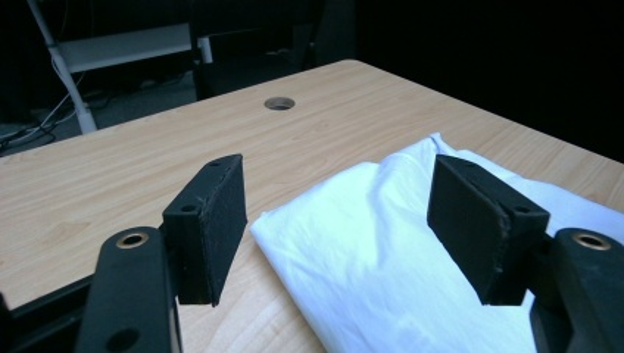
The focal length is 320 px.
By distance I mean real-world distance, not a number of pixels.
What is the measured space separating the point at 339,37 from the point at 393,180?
125.4cm

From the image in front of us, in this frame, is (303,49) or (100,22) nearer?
(303,49)

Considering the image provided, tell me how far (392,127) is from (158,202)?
0.323 meters

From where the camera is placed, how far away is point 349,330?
201mm

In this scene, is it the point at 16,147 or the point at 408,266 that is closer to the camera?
the point at 408,266

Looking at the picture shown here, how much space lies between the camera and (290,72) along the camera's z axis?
1220 mm

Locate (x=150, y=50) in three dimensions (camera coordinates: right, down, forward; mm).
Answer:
(-895, -703, 1775)

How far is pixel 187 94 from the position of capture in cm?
199.5

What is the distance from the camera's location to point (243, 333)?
0.751 ft

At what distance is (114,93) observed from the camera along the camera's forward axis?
6.507 ft

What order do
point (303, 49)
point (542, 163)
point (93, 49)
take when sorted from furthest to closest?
point (93, 49), point (303, 49), point (542, 163)

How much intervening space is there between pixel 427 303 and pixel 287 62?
1250 millimetres

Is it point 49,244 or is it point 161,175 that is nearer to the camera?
point 49,244

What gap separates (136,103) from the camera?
189.2 cm

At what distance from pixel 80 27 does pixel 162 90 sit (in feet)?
1.685

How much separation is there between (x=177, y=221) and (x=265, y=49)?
8.314 feet

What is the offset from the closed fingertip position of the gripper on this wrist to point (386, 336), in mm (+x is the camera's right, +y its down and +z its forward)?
(36, 92, 82)

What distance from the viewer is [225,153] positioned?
1.314 ft

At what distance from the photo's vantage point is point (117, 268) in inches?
2.49

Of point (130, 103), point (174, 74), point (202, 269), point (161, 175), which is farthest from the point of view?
point (174, 74)

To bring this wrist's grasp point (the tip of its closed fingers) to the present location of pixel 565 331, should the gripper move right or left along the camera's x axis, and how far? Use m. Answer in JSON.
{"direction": "right", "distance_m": 0.035}

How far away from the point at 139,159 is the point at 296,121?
0.214 m

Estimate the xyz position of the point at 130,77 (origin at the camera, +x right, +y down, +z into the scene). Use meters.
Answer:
(-1.157, -0.634, 2.032)

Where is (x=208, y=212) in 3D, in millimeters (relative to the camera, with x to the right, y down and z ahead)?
(-25, 9, 76)

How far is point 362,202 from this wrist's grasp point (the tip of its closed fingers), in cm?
16.9

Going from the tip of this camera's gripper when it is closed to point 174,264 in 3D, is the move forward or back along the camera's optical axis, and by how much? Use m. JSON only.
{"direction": "back", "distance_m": 0.038}

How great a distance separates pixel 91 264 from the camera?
0.886 ft
